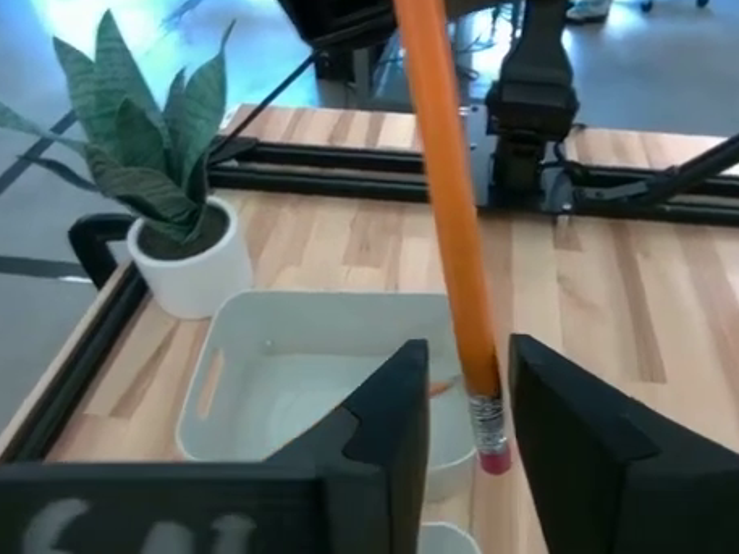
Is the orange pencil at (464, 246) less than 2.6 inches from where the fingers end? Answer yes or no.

yes

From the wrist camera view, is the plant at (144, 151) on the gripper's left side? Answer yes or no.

yes

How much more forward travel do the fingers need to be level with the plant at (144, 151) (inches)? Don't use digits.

twelve inches

